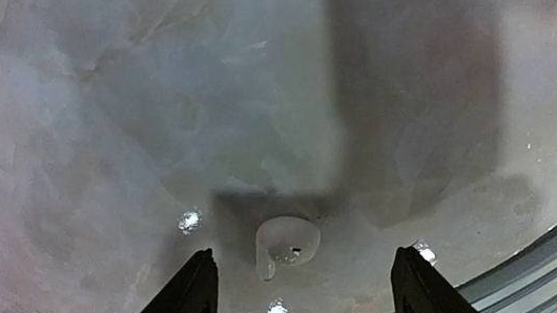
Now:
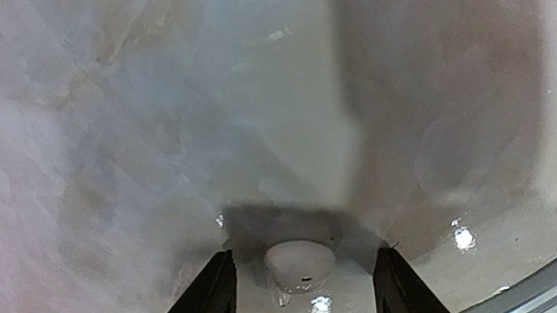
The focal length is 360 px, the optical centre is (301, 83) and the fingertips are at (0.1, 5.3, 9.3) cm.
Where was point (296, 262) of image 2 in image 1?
[286, 236]
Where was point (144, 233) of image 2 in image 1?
[145, 203]
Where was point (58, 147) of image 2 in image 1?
[75, 117]
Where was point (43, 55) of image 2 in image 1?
[76, 29]
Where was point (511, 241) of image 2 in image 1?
[473, 233]
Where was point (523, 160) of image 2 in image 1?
[487, 160]
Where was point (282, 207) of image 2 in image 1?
[278, 185]
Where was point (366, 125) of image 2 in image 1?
[356, 119]
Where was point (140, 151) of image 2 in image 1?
[156, 125]
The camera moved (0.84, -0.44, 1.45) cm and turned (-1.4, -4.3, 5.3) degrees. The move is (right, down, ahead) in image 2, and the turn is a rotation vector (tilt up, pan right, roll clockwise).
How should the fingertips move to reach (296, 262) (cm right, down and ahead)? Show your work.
In image 1: (286, 236)
Lens distortion: too large to triangulate
Estimated depth ≈ 8.7 cm
Right of the camera ≈ -0.1 cm
Down from the camera ≈ 4.7 cm
Offset = (right, down, depth) - fingertips = (-0.1, 4.7, 8.7) - (0.1, 5.3, 9.3) = (-0.2, -0.6, -0.6) cm
Between the fingers? yes
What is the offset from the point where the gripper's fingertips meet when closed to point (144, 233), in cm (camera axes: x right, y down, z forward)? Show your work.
In image 1: (145, 203)
Lens distortion: too large to triangulate
Estimated depth ≈ 9.4 cm
Right of the camera ≈ -4.7 cm
Down from the camera ≈ 4.5 cm
Offset = (right, down, depth) - fingertips = (-4.7, 4.5, 9.4) - (0.1, 5.3, 9.3) = (-4.8, -0.8, 0.1) cm
Between the fingers? maybe
